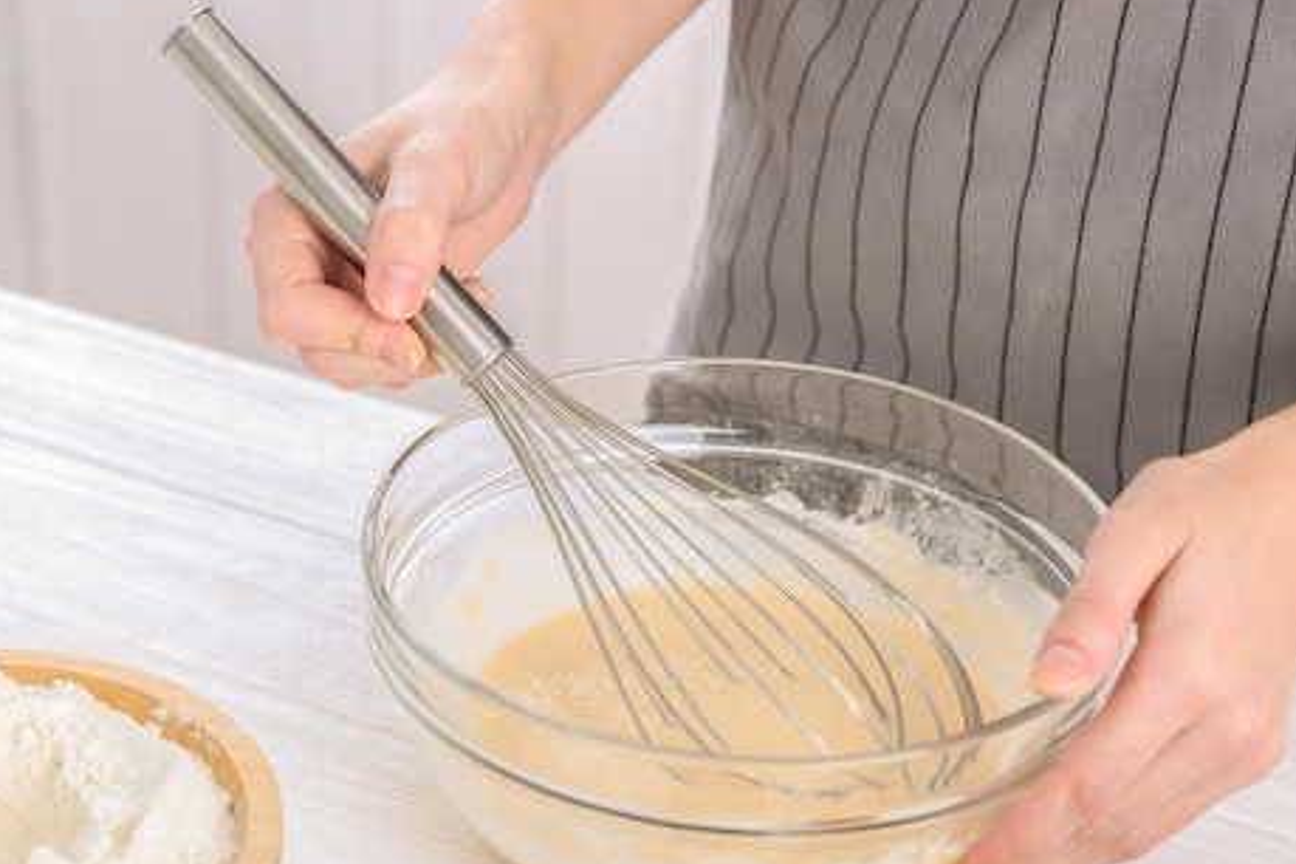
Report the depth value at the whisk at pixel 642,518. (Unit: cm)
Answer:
98.9 centimeters
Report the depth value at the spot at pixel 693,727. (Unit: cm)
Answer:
90.9 centimeters
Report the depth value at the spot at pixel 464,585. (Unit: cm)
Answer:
98.5 centimeters
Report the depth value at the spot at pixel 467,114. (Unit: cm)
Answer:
103.3 centimeters
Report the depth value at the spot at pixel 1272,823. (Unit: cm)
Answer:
94.2 centimeters
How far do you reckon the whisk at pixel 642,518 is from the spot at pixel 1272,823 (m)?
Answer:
0.208 meters
